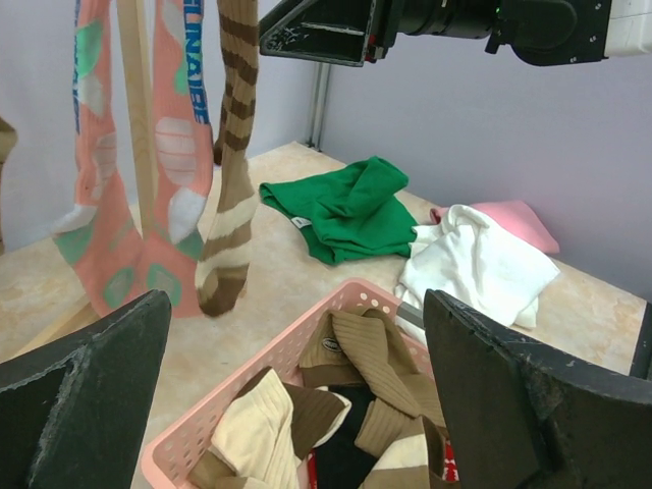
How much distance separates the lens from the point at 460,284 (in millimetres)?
592

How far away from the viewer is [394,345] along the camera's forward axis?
1.615 feet

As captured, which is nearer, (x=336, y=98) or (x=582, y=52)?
(x=582, y=52)

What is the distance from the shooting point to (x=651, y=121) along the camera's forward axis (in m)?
0.663

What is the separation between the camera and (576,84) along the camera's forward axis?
69.9 cm

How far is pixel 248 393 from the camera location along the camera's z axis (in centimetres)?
38.4

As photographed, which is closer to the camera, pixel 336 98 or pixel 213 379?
pixel 213 379

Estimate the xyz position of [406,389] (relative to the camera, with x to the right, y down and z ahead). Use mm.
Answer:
(81, 147, 452)

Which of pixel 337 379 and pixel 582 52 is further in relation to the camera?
pixel 337 379

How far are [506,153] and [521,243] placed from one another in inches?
8.87

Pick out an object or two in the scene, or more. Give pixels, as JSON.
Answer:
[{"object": "pink cloth", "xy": [513, 219]}]

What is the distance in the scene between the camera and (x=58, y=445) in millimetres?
77

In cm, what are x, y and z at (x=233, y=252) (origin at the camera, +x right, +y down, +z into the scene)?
(-8.0, 0.7, 37.8)

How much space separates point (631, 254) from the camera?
2.448ft

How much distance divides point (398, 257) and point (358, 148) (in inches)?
15.41

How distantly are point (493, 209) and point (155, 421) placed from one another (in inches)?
24.08

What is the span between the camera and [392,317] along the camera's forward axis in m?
0.487

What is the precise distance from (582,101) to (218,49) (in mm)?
587
